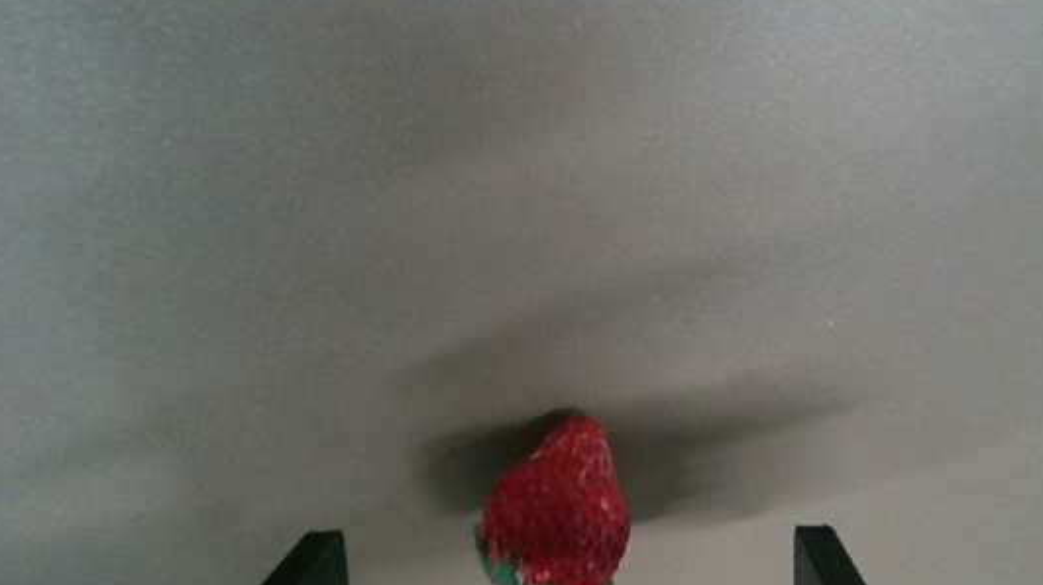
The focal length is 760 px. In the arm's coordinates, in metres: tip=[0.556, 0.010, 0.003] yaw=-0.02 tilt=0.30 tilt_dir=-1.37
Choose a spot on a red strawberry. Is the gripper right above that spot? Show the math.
Red strawberry: at (558, 515)
Where the gripper would land: (571, 538)
Gap right in the picture ≈ -0.002 m
Gap up in the picture ≈ 0.017 m
Picture right, in the arm's axes = (cos(yaw), sin(yaw)) = (cos(-0.02), sin(-0.02)) = (1.000, -0.020)
Picture up, in the arm's axes = (-sin(yaw), cos(yaw)) = (0.020, 1.000)
Move = gap right × picture right + gap up × picture up = -0.002 × (1.000, -0.020) + 0.017 × (0.020, 1.000) = (-0.002, 0.017) m
Target = tip + move = (0.556, 0.010) + (-0.002, 0.017) = (0.554, 0.027) m
Length of the move = √((-0.002)² + 0.017²) = 0.017 m
Lined up (within 0.02 m)? 0.017 < 0.02, so yes
